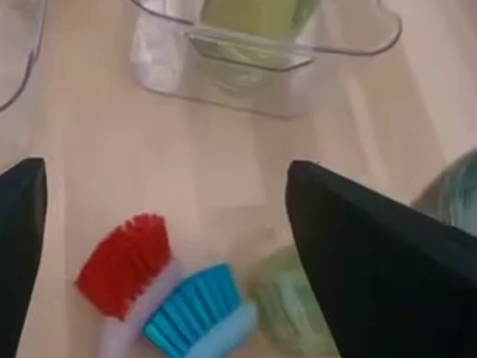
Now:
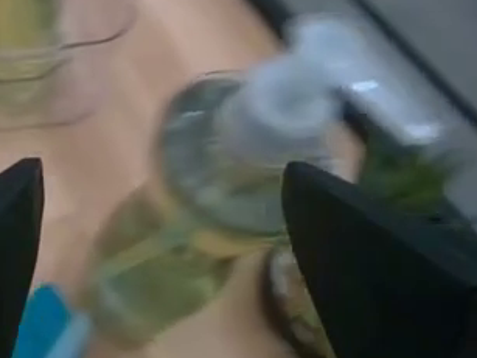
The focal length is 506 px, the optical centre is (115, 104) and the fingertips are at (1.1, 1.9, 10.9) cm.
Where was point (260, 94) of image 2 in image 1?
out of view
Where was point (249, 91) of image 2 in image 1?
out of view
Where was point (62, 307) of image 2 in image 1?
[235, 290]
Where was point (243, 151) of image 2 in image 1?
out of view
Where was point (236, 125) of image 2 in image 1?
out of view
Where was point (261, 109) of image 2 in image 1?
out of view
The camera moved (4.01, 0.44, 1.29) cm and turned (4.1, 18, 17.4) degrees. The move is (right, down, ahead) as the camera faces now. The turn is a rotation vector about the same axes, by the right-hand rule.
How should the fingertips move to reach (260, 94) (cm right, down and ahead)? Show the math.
In image 1: out of view, so can't triangulate
Estimated depth ≈ 14.6 cm
Right of the camera = (x − centre x) × depth / focal length = (260 − 115) × 14.6 / 506 = 4.2 cm
Down from the camera = (y − centre y) × depth / focal length = (94 − 104) × 14.6 / 506 = -0.3 cm
Offset = (right, down, depth) − fingertips = (4.2, -0.3, 14.6) − (1.1, 1.9, 10.9) = (3.1, -2.2, 3.7) cm
Would closing now pinch that exact spot? no
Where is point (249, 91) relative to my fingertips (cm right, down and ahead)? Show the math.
In image 1: out of view, so can't triangulate
Estimated depth ≈ 14.8 cm
Right of the camera = (x − centre x) × depth / focal length = (249 − 115) × 14.8 / 506 = 3.9 cm
Down from the camera = (y − centre y) × depth / focal length = (91 − 104) × 14.8 / 506 = -0.4 cm
Offset = (right, down, depth) − fingertips = (3.9, -0.4, 14.8) − (1.1, 1.9, 10.9) = (2.8, -2.3, 3.9) cm
Would closing now pinch that exact spot? no
